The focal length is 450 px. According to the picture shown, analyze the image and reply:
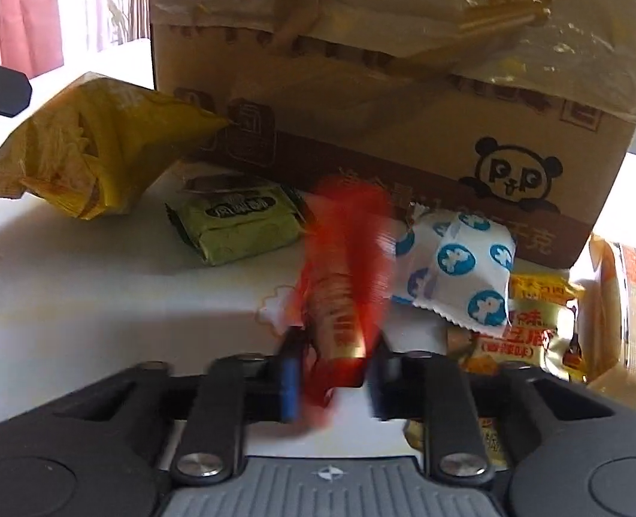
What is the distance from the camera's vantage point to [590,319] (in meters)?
0.19

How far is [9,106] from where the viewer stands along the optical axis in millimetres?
130

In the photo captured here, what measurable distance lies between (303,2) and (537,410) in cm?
20.7

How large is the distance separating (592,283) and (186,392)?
21.8cm

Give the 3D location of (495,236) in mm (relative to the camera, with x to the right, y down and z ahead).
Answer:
(84, -9, 200)

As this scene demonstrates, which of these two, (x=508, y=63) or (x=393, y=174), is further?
(x=393, y=174)

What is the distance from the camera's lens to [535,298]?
7.66 inches

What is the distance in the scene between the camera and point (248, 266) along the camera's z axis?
0.22 metres

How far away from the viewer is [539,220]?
0.22 metres

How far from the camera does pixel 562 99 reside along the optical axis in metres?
0.17

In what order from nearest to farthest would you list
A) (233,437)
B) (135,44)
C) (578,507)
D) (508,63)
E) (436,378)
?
1. (578,507)
2. (233,437)
3. (436,378)
4. (508,63)
5. (135,44)

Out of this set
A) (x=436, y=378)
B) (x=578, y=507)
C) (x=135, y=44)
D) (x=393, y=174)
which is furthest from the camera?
(x=135, y=44)

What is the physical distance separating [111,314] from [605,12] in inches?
10.17

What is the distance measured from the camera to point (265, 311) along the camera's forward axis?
0.651 ft

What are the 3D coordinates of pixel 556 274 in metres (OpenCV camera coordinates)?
(0.132, 0.010, 0.223)

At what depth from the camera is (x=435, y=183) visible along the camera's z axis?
9.10 inches

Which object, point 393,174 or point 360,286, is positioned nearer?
point 360,286

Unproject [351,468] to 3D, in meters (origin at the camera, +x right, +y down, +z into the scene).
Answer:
(0.005, 0.030, 0.058)

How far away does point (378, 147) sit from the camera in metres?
0.23

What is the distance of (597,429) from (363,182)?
20.5 centimetres

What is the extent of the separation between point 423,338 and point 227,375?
0.12 meters

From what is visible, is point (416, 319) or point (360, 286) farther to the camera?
point (416, 319)

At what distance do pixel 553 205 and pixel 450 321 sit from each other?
0.298 feet
